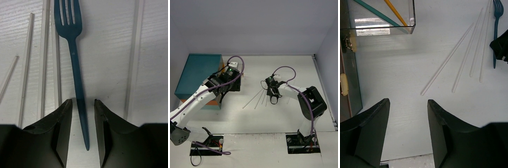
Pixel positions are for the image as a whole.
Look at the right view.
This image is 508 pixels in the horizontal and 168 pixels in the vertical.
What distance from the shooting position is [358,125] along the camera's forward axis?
7.3 centimetres

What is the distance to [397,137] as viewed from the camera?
1.249 feet

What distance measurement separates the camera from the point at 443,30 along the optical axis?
1.177 feet

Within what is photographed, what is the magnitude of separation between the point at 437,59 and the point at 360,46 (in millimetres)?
199

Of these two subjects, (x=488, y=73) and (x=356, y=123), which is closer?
(x=356, y=123)

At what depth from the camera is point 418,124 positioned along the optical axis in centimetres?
38.3

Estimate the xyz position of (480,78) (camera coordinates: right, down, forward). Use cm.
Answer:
(15.6, -1.4, 39.0)

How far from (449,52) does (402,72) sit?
13.6 cm

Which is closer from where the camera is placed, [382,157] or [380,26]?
[380,26]

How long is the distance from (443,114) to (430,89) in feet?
0.908

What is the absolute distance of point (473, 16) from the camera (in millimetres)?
364

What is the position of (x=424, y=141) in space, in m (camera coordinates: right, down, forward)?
(0.000, 0.165, 0.392)

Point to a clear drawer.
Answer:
[373,24]

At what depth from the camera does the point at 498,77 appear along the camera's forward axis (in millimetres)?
396

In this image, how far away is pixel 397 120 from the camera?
0.374 m

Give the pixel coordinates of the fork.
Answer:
(497, 21)

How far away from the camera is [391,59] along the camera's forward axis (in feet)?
1.150

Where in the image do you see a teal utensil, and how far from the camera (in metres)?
[378,13], 0.248 metres

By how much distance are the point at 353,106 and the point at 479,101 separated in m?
0.332

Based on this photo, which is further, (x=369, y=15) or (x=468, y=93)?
(x=468, y=93)
